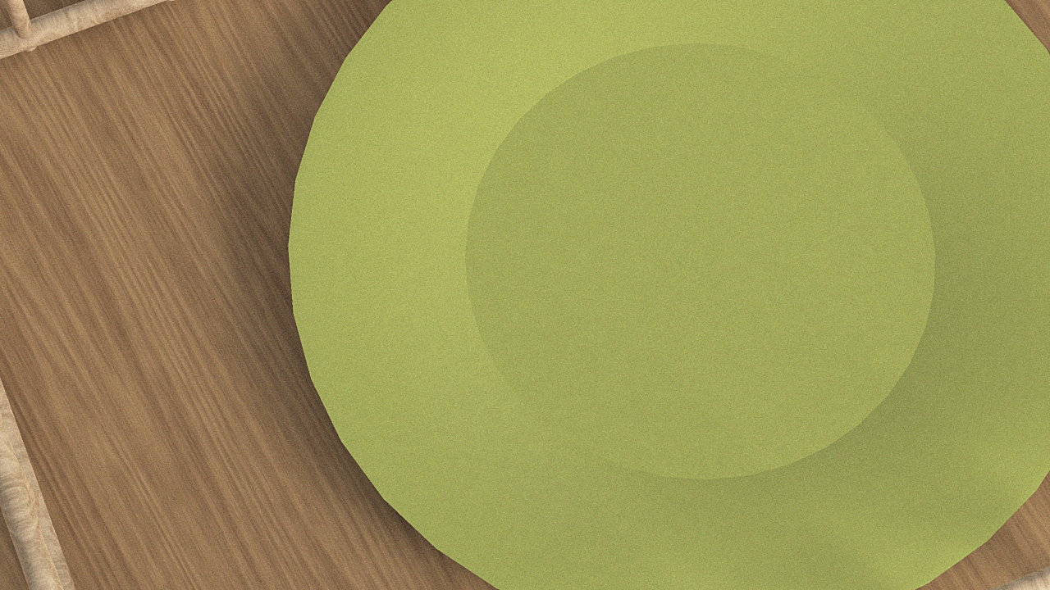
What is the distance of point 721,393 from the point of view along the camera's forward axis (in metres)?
0.934

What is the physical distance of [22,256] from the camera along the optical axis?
956mm

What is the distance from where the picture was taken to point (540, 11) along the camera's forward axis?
3.187 ft

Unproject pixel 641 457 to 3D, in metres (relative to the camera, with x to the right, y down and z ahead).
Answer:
(0.033, 0.047, 0.927)

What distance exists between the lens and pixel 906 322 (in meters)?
0.941

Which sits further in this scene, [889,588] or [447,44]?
[447,44]

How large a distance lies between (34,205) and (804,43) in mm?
235

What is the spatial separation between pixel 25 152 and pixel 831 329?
0.245 meters

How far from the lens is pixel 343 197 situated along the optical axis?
3.106 ft

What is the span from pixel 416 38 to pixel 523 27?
0.033 m

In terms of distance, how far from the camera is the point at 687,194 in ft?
3.138

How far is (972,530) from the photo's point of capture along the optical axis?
0.906 metres

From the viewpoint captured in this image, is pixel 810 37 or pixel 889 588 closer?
pixel 889 588

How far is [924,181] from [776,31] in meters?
0.064

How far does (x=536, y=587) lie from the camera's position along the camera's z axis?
902 millimetres

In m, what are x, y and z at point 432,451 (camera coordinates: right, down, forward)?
(-0.026, 0.045, 0.919)
